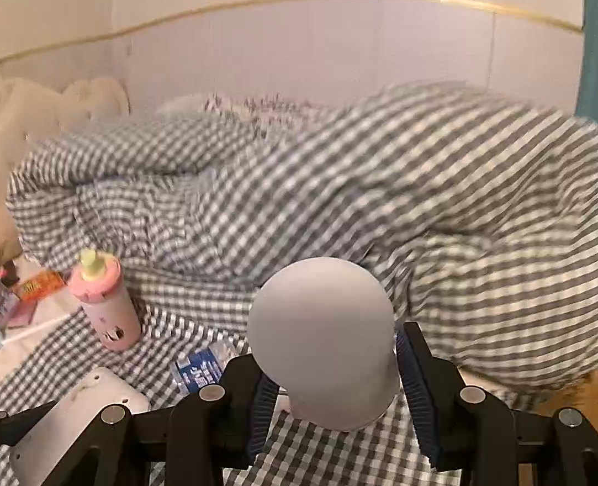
farther of the spot at pixel x=353, y=410 and the spot at pixel x=170, y=268 ... the spot at pixel x=170, y=268
farther of the spot at pixel x=392, y=188 and the spot at pixel x=223, y=60 ... the spot at pixel x=223, y=60
the spot at pixel x=471, y=307 distance from viewpoint ... 32.6 centimeters
